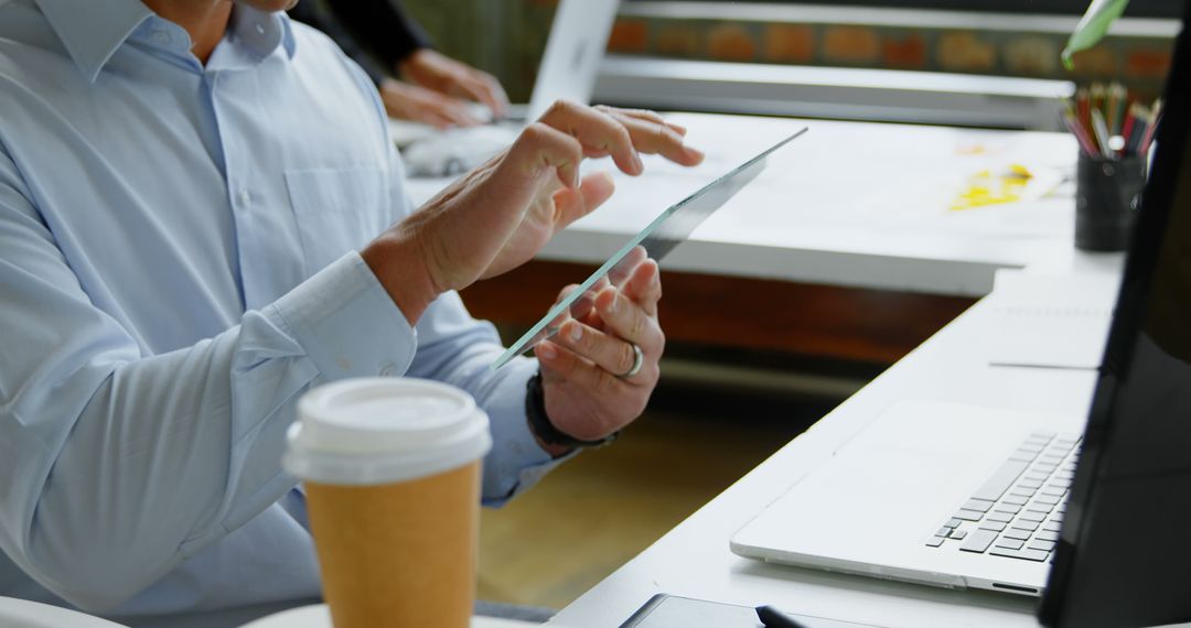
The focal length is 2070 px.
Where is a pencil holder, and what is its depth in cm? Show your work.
Location: (1106, 201)
Edge pixels: (1096, 250), (1116, 160)
Size in the image = sqrt((1116 - 1096)^2 + (250 - 160)^2) = 92 px
Actual size: about 8.5 cm
Depth = focal length * actual size / size in the image = 2070 * 8.5 / 92 = 191.2 cm
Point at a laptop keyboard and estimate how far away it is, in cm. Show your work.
Location: (1017, 504)
Edge pixels: (963, 551), (1080, 439)
Size in the image = sqrt((1080 - 963)^2 + (551 - 439)^2) = 162 px
Actual size: about 9.6 cm
Depth = focal length * actual size / size in the image = 2070 * 9.6 / 162 = 122.7 cm
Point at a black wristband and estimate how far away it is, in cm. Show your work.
Location: (545, 420)
Edge pixels: (525, 398), (598, 446)
Size in the image = sqrt((598 - 525)^2 + (446 - 398)^2) = 87 px
Actual size: about 6.4 cm
Depth = focal length * actual size / size in the image = 2070 * 6.4 / 87 = 152.3 cm
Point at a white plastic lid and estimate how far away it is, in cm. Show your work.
Location: (385, 432)
Edge pixels: (287, 439), (487, 422)
Size in the image = sqrt((487 - 287)^2 + (439 - 422)^2) = 201 px
Actual size: about 8.7 cm
Depth = focal length * actual size / size in the image = 2070 * 8.7 / 201 = 89.6 cm
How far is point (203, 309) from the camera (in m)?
1.40
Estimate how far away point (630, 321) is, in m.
1.43
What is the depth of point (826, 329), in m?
2.13
